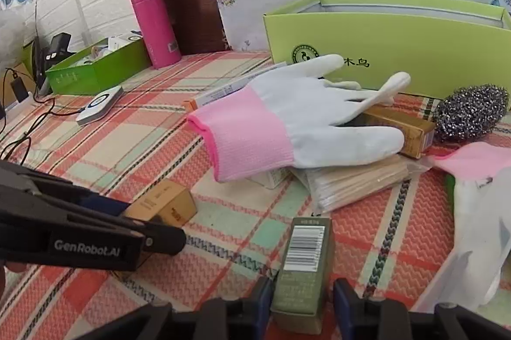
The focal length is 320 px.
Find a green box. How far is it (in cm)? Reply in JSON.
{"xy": [302, 272], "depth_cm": 13.9}
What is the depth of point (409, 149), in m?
0.232
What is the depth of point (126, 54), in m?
0.527
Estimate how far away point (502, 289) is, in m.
0.154
